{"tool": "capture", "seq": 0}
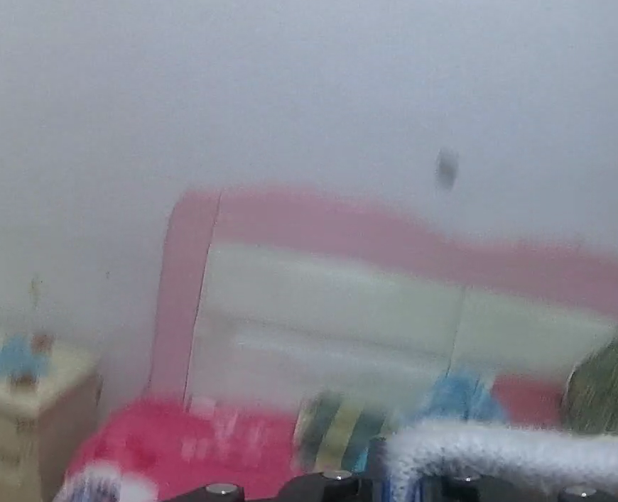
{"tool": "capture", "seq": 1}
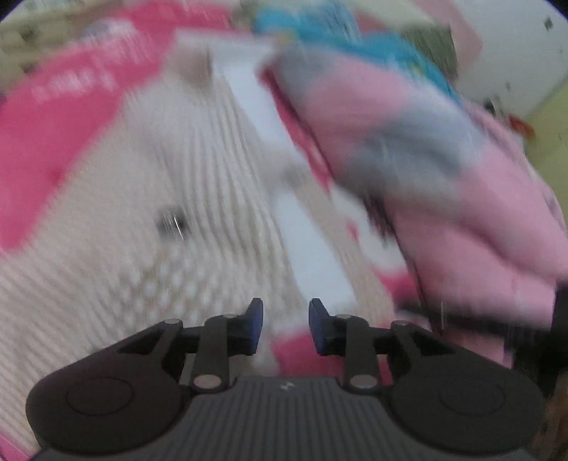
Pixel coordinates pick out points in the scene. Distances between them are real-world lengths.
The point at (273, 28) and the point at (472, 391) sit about 0.8 metres from each other.
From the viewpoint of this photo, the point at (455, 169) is 0.3 metres away.
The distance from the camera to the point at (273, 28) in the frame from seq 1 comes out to 0.5 metres.
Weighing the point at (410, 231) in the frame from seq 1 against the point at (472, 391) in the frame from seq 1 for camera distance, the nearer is the point at (472, 391) in the frame from seq 1.
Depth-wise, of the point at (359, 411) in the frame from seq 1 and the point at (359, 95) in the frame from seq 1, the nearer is the point at (359, 411) in the frame from seq 1.
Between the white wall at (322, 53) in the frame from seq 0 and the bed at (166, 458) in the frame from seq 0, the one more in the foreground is the bed.
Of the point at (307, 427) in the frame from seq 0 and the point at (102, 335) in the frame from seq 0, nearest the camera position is the point at (307, 427) in the frame from seq 0.
